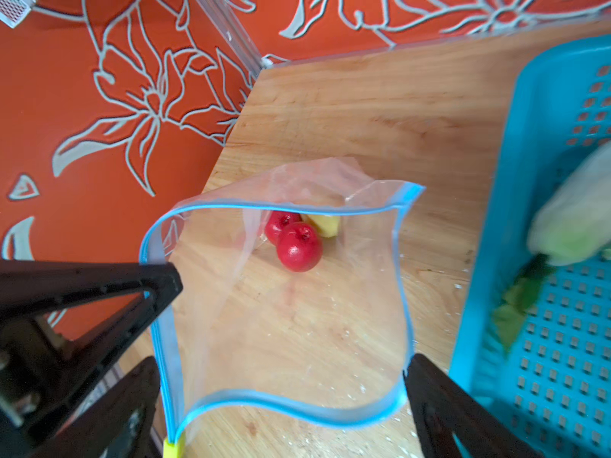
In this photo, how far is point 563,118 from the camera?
10.17 inches

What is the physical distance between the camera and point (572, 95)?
243 mm

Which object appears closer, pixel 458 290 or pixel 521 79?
pixel 521 79

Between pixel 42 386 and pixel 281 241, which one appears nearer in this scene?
pixel 42 386

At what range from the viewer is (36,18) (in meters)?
0.34

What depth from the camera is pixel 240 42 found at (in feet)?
1.97

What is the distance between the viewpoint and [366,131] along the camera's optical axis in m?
0.42

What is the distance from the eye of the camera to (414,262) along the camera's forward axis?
0.32 m

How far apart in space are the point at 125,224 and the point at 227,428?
16.28 inches

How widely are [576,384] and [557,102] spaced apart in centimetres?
22.6

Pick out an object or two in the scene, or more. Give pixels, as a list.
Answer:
- yellowish potato [326,226]

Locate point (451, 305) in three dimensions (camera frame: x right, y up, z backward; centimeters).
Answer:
(15.5, -7.6, -29.4)

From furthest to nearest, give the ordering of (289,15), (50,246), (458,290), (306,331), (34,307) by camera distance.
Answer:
(289,15)
(50,246)
(306,331)
(458,290)
(34,307)

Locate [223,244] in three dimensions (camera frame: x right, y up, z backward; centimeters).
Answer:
(-16.0, -2.7, -48.7)

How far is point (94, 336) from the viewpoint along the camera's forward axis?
0.12 metres

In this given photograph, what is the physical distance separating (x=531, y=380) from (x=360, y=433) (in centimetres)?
16.7

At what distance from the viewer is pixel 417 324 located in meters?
0.30

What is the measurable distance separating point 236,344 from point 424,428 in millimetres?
362
